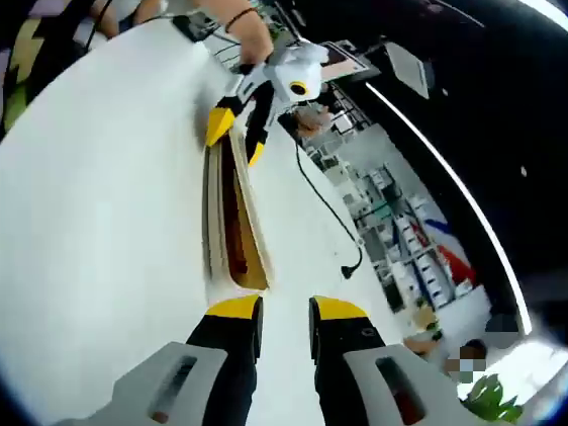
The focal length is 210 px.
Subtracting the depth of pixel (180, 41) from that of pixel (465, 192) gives 2433 millimetres.
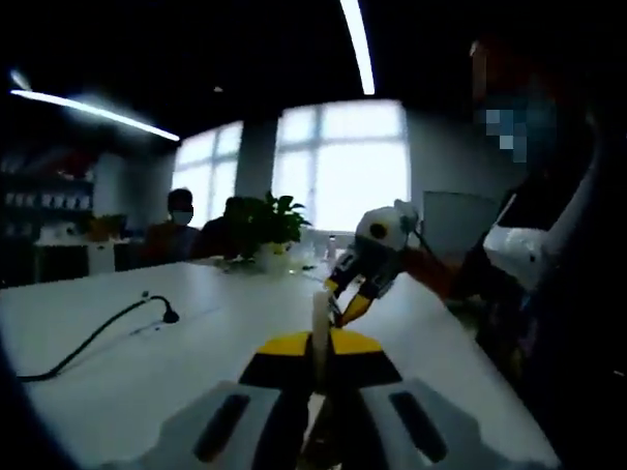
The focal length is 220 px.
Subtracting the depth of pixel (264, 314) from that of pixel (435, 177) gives 1710 millimetres.
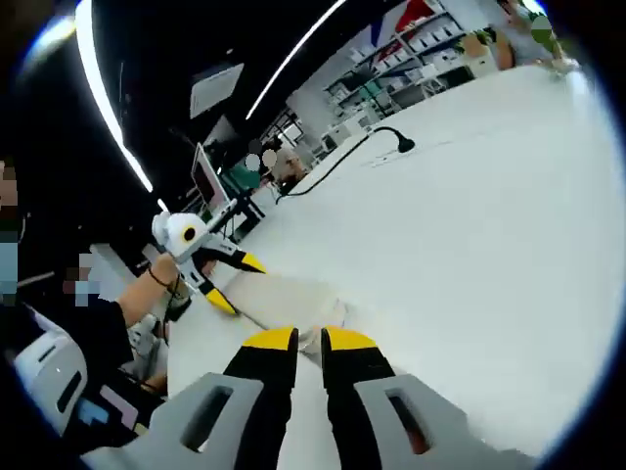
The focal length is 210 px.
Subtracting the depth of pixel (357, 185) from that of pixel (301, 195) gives 248 millimetres.
